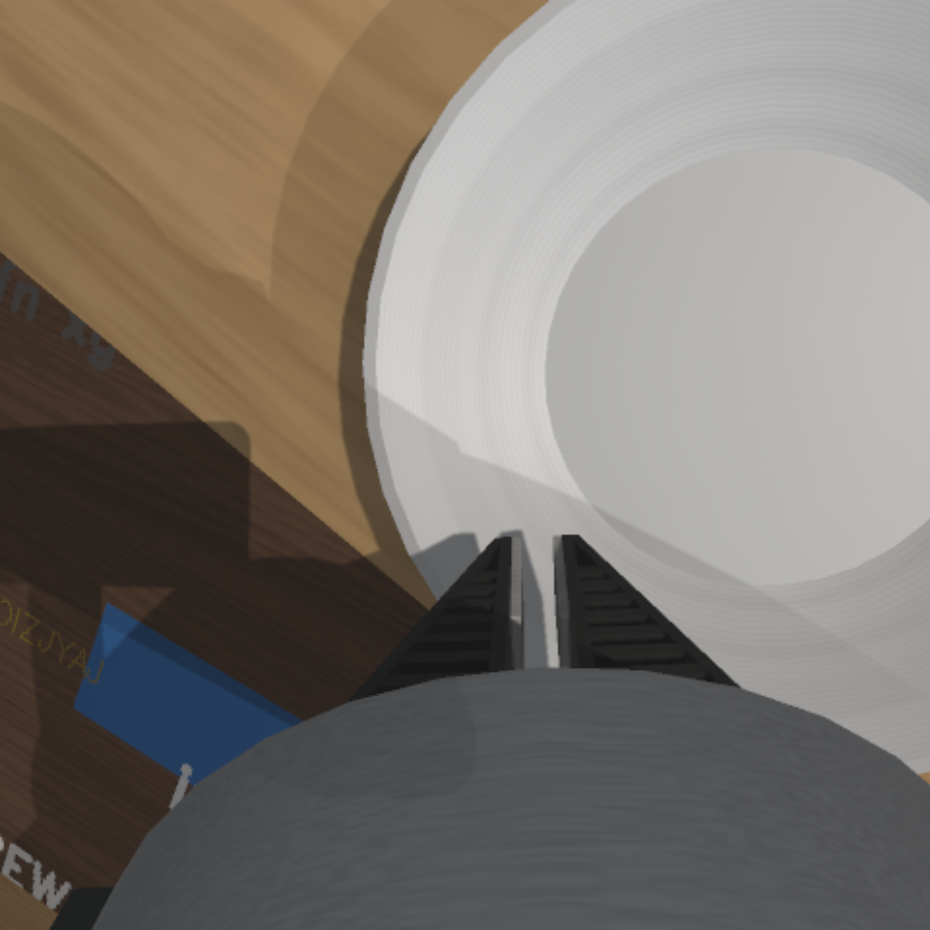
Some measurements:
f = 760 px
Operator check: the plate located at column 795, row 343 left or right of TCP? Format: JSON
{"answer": "right"}
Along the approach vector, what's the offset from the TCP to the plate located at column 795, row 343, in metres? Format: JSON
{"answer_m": 0.028}
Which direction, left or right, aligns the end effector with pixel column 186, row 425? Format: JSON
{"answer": "left"}
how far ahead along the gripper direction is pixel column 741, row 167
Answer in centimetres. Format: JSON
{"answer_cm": 4.2}
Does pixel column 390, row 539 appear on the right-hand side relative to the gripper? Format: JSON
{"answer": false}
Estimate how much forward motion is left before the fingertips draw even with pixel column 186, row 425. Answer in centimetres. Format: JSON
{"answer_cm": 6.7}
